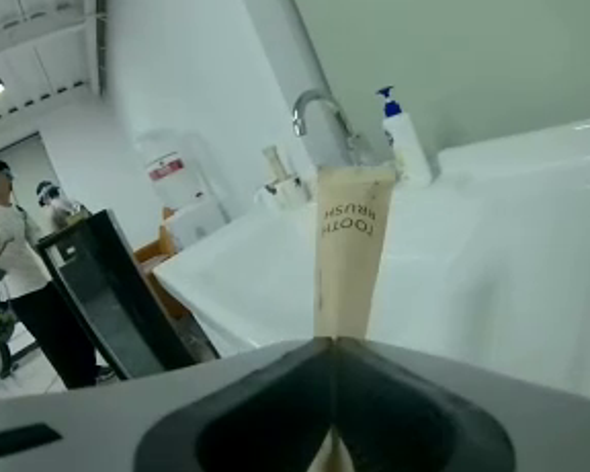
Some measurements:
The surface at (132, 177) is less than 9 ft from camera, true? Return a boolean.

False

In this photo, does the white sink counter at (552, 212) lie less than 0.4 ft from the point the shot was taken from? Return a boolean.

False

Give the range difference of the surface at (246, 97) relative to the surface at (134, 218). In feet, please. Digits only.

-10.0

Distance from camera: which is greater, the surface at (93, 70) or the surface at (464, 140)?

surface at (93, 70)

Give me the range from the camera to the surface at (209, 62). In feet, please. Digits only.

3.6

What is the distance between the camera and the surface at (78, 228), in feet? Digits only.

4.5

